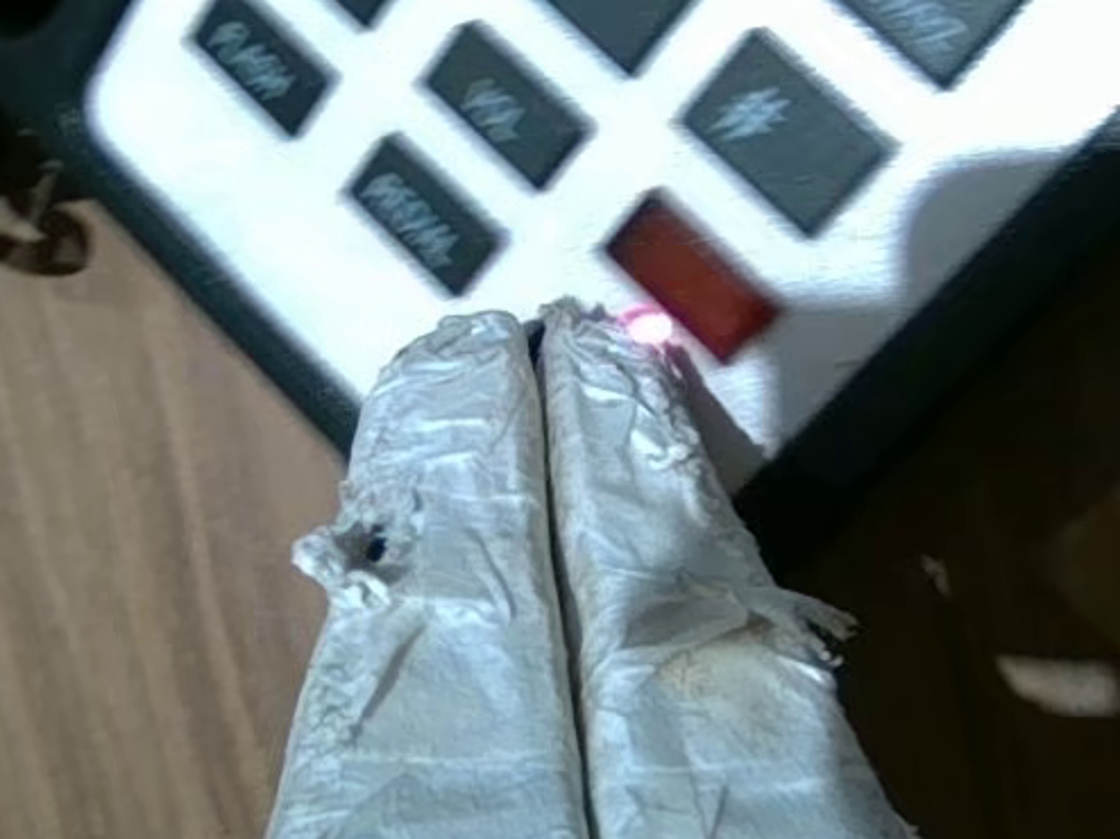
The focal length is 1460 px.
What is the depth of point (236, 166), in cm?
14.5
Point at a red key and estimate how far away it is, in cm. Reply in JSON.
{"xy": [692, 275], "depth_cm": 12.7}
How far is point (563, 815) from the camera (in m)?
0.080
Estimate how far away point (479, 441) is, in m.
0.106
